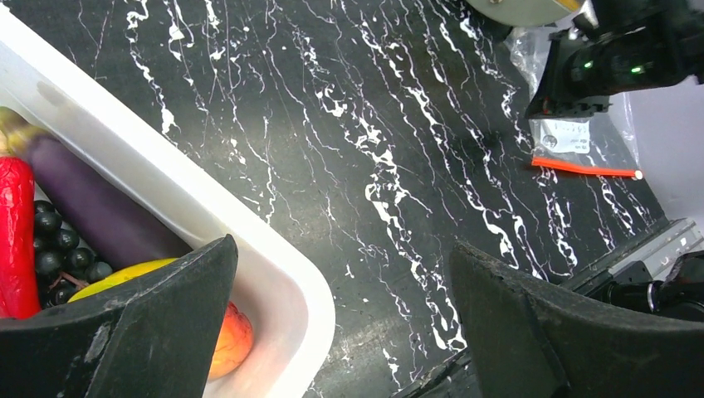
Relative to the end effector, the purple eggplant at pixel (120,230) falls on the left.
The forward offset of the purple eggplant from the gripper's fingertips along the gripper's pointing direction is 3.1 inches.
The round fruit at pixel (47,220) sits 10.5 inches from the camera.
